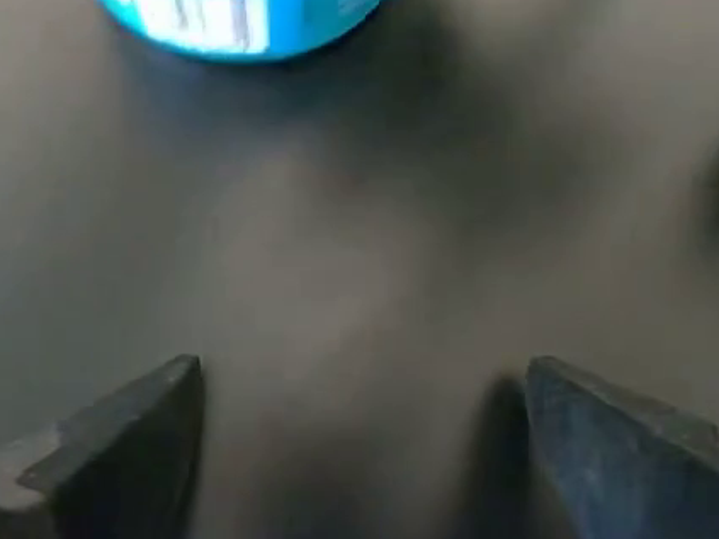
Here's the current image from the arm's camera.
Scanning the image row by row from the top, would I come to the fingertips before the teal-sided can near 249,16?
No
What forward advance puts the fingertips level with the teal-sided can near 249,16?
Approx. 32 mm
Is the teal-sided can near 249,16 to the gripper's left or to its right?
Left
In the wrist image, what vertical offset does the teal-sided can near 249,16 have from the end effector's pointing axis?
Up by 69 mm
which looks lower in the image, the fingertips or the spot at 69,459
The spot at 69,459
